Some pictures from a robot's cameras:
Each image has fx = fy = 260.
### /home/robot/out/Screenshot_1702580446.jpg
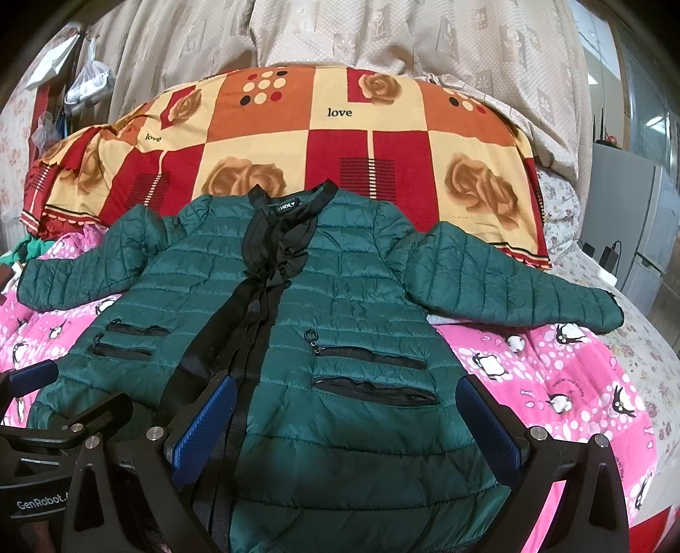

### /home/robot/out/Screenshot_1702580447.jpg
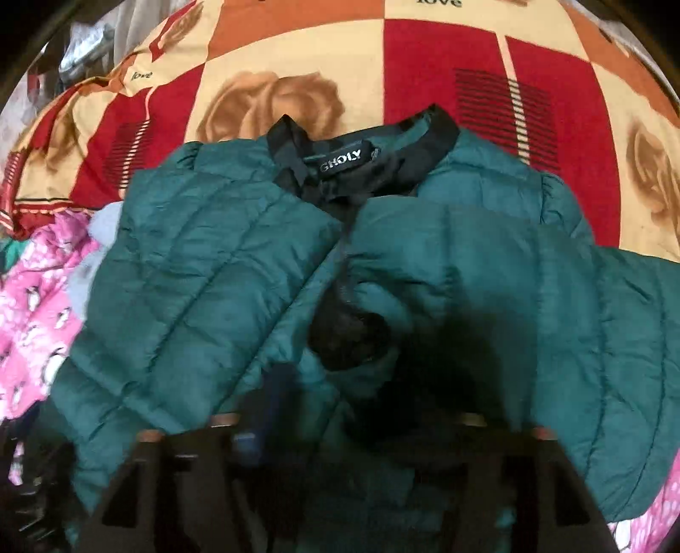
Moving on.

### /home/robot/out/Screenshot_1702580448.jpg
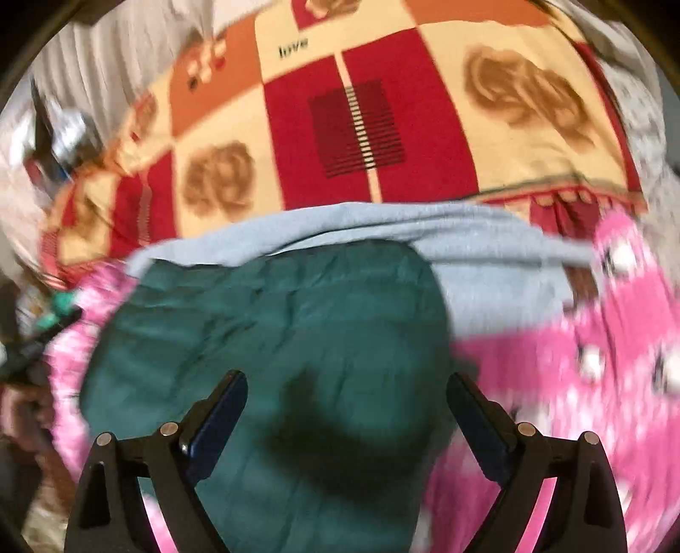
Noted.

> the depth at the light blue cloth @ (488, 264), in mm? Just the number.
254
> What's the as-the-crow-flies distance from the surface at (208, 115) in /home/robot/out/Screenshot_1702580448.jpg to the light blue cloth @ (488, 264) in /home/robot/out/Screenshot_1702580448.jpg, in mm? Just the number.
534
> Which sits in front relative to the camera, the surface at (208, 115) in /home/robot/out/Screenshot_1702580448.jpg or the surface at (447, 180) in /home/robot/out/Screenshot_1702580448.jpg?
surface at (447, 180) in /home/robot/out/Screenshot_1702580448.jpg
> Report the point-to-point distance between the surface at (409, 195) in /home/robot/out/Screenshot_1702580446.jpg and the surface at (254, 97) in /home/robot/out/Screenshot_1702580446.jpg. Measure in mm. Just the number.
459
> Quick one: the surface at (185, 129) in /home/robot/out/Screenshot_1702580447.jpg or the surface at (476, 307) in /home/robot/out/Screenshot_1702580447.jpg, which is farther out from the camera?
surface at (185, 129) in /home/robot/out/Screenshot_1702580447.jpg
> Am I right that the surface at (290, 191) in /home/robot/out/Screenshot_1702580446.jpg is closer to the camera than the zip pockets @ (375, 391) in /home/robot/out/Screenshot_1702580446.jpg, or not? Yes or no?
No.
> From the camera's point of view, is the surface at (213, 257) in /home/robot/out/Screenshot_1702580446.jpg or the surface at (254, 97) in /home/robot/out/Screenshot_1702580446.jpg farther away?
surface at (254, 97) in /home/robot/out/Screenshot_1702580446.jpg
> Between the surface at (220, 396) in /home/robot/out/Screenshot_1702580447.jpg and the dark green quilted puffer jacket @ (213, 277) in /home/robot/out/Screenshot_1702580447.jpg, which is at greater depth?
dark green quilted puffer jacket @ (213, 277) in /home/robot/out/Screenshot_1702580447.jpg
